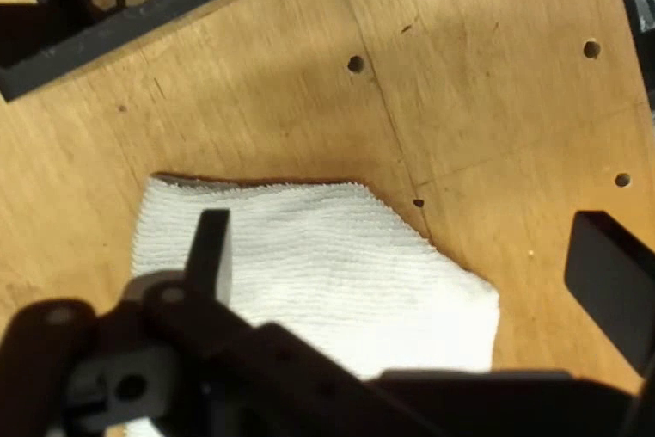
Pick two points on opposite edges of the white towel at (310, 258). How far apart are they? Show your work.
Real size ≈ 22.4 cm
Edges: (147, 185), (493, 341)
Size in the image = √((493 - 147)² + (341 - 185)²) = 380 px
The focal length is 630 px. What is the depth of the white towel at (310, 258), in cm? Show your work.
Depth = focal length · real size / size in the image = 630 · 22.4 / 380 = 37.1 cm
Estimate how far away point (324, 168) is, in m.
0.367
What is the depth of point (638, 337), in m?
0.129
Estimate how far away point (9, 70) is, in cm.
21.8
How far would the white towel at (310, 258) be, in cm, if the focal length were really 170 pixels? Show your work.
Depth = focal length · real size / size in the image = 170 · 22.4 / 380 = 10.0 cm
